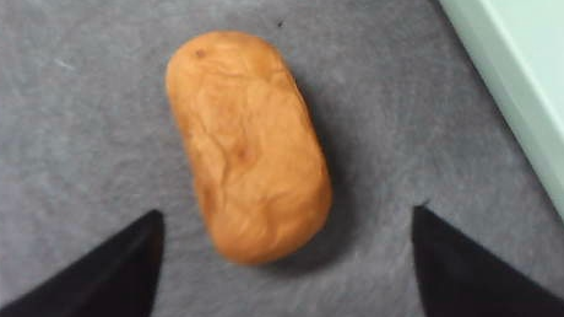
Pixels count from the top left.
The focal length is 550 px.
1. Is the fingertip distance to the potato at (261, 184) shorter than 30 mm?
no
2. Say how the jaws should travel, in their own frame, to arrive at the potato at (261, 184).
9 mm left, 22 mm down, 56 mm forward
